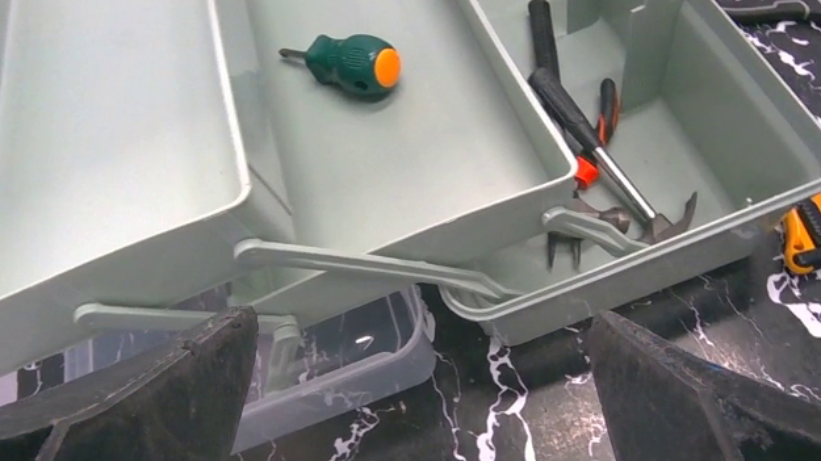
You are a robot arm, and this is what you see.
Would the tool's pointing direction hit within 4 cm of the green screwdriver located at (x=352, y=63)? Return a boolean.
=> False
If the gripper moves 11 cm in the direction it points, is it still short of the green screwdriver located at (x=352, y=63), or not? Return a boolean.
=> True
